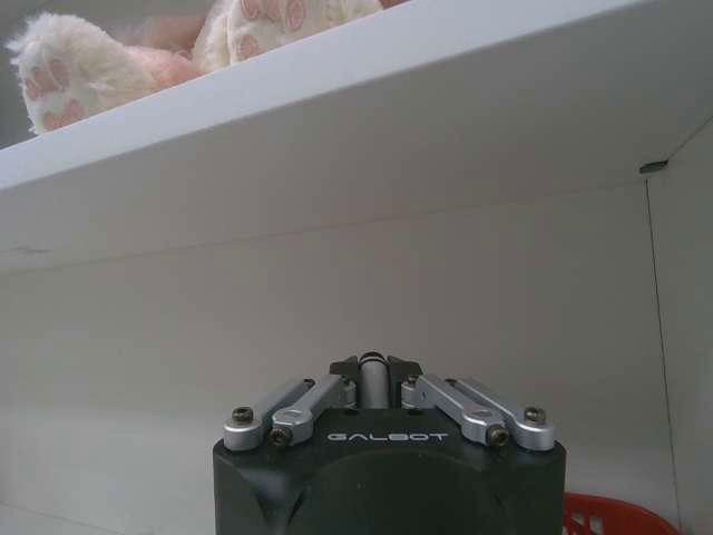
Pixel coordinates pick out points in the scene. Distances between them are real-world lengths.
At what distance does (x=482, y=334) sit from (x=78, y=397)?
49.1 cm

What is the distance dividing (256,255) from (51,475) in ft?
1.410

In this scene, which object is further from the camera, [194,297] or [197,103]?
[194,297]

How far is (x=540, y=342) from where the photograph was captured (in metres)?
0.313

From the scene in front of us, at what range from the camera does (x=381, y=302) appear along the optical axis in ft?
1.194

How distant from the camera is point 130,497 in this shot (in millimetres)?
493

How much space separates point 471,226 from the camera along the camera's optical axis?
1.085ft

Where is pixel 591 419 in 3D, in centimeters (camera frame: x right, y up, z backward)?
(16.7, -10.4, -30.1)

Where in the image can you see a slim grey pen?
[373, 385]

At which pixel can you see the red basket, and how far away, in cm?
(613,518), 28.1 cm

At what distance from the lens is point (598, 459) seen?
29.9cm

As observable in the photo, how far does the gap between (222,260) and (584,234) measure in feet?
1.043

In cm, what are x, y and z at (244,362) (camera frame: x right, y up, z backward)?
(-10.3, -8.9, -42.3)

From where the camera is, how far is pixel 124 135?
0.526 ft

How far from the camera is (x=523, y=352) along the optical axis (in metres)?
0.319

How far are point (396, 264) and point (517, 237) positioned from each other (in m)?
0.096

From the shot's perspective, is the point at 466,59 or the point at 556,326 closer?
the point at 466,59

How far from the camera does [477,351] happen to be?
1.089 ft

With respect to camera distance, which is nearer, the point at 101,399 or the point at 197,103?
the point at 197,103
